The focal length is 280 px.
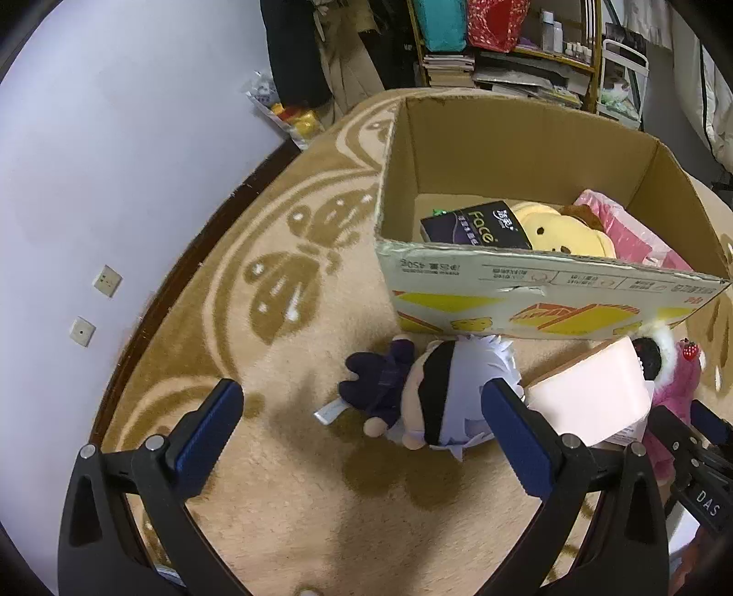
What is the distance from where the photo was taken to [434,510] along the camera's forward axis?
0.14 meters

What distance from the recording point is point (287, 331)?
23.2cm

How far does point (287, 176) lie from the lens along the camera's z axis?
14.55 inches

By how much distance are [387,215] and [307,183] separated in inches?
10.20

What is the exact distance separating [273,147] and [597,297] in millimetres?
1308

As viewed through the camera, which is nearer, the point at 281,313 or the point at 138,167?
the point at 281,313

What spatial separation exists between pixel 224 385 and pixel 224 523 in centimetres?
17.2

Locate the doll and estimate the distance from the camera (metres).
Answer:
(431, 399), 0.139 metres

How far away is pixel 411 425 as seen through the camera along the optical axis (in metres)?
0.14

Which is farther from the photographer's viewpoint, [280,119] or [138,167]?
[280,119]

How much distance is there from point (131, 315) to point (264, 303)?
0.92 metres

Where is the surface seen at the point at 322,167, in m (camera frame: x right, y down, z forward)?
(-0.056, -0.181, 0.356)

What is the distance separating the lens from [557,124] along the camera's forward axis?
14.8 centimetres

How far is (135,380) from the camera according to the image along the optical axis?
254 mm

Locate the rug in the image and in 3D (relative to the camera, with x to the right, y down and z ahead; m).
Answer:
(275, 482), at (-0.063, 0.132, 0.167)

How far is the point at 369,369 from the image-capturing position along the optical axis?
0.580 ft

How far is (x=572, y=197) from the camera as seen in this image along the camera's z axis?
0.21 meters

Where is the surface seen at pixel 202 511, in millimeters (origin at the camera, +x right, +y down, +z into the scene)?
(-137, 181, 160)

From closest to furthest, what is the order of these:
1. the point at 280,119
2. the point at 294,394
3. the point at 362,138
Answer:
the point at 294,394, the point at 362,138, the point at 280,119
